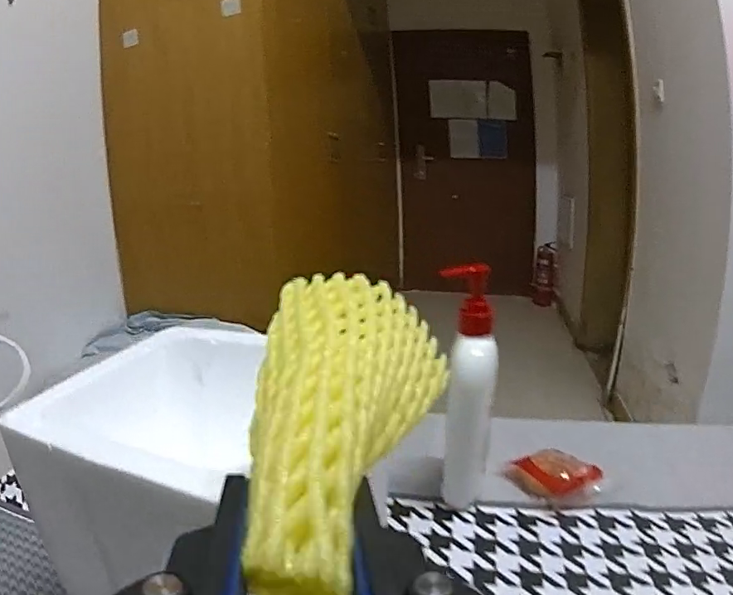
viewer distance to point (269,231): 146 cm
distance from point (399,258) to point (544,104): 167 cm
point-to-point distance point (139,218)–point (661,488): 158 cm
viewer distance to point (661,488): 40 cm
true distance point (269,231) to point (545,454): 117 cm
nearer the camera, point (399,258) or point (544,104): point (544,104)
